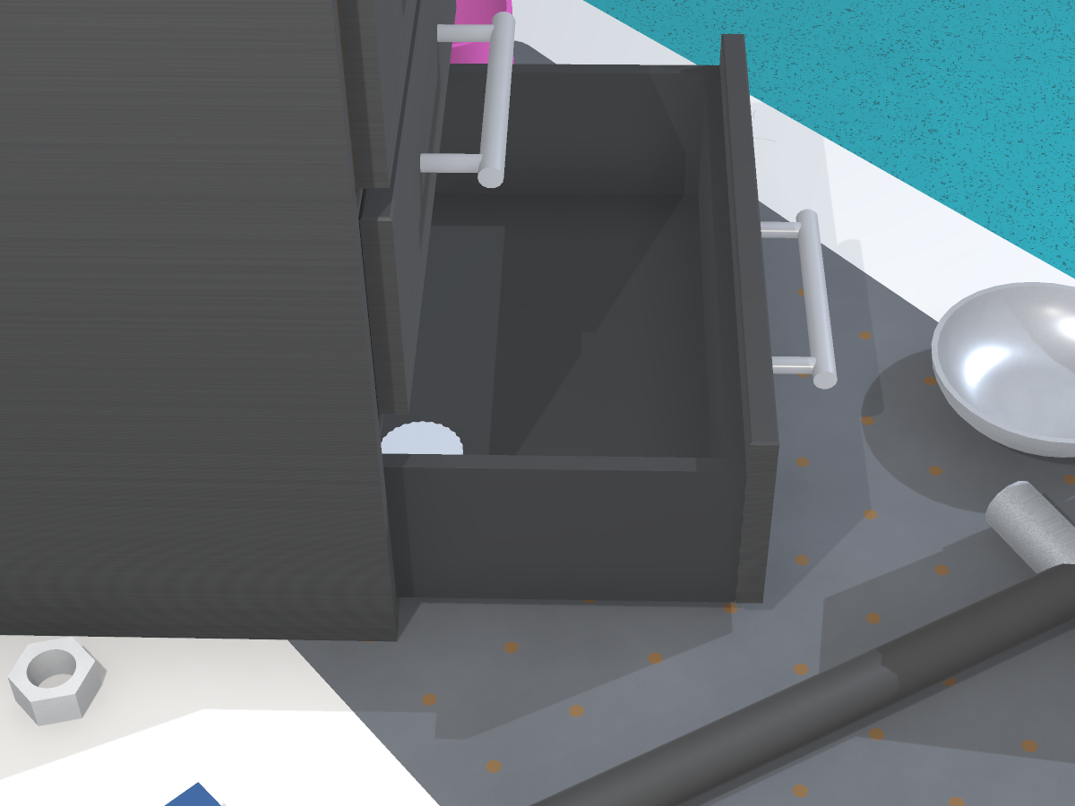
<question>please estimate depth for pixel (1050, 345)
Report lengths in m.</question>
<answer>It's roughly 0.962 metres from the lens.</answer>
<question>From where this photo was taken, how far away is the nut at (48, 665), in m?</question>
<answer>The depth is 0.821 metres.</answer>
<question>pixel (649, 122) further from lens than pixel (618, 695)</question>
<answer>Yes</answer>
